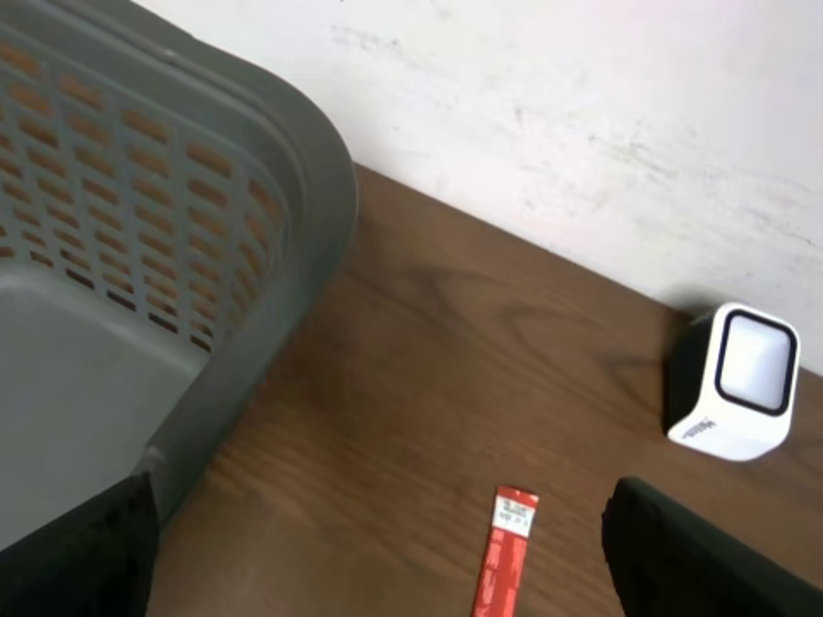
I'd like the distance from the camera to the red stick sachet. (Unit: centimeters) Format: JSON
=> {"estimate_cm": 43.5}
What is the true length of the scanner, not its size in pixels? (Unit: centimeters) Format: JSON
=> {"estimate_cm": 14.2}
Tell me the distance from the viewpoint to the scanner. (Unit: centimeters) Format: JSON
=> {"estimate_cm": 48.2}
I'm wondering how far the scanner at x=734, y=381 is from the red stick sachet at x=508, y=549. (Unit: centimeters) Format: JSON
=> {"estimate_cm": 24.8}
